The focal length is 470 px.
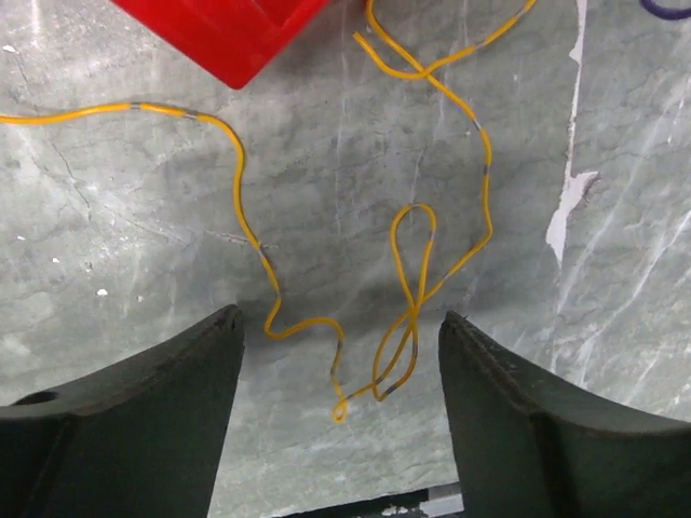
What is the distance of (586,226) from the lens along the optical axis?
155 mm

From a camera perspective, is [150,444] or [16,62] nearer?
[150,444]

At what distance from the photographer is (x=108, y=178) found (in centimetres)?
13.1

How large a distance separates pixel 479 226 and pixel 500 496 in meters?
0.088

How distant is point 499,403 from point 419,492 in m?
0.143

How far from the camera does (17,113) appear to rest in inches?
4.77

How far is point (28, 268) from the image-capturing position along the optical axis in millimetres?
139

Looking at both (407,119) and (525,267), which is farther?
(525,267)

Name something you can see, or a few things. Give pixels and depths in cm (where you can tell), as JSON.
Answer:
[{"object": "thin yellow cable", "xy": [410, 313]}, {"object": "red bin", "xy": [228, 44], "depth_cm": 8.5}]

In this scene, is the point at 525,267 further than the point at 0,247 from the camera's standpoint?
Yes

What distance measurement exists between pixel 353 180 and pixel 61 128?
7.9 centimetres

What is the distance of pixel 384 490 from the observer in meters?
0.199

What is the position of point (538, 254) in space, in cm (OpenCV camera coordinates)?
(6.6, -0.2, 15.7)

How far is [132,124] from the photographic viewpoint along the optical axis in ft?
0.411

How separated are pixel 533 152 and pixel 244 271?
0.318 feet

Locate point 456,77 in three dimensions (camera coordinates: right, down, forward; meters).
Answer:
(0.031, -0.051, 0.130)

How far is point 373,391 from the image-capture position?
0.174m

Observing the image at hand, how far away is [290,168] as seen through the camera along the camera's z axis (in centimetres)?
13.5
